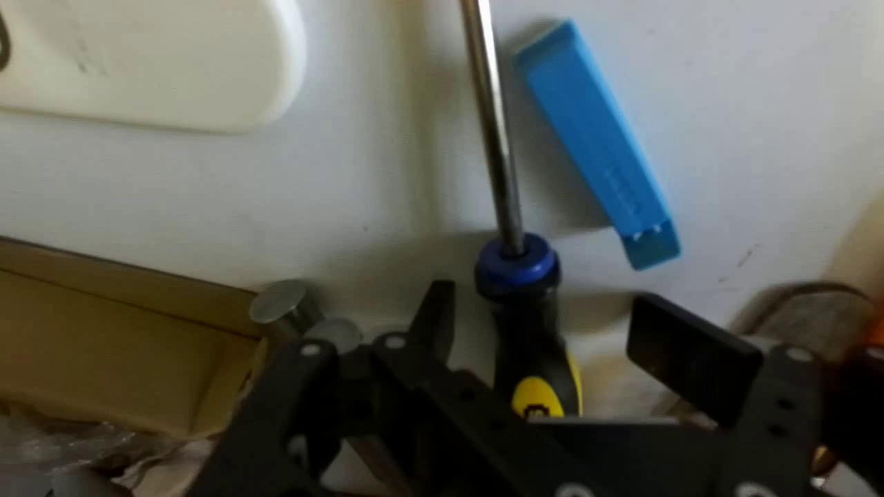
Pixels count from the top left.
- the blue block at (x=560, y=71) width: 1.3cm.
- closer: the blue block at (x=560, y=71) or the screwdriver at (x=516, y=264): The blue block.
